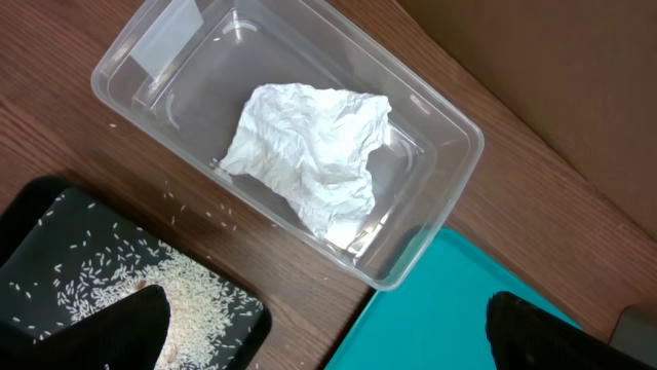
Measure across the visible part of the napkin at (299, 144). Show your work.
Real span ≈ 15.3 cm
Edges: (239, 118), (372, 176)
Span in the image = √((372 − 239)² + (176 − 118)²) = 145 px
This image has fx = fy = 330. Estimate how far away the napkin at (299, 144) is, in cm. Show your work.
Depth = focal length × real span / span in the image = 330 × 15.3 / 145 = 34.8 cm
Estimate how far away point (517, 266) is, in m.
0.449
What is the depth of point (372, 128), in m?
0.364
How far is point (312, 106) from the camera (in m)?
0.357
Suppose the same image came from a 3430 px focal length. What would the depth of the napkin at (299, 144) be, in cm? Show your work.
Depth = focal length × real span / span in the image = 3430 × 15.3 / 145 = 361.9 cm
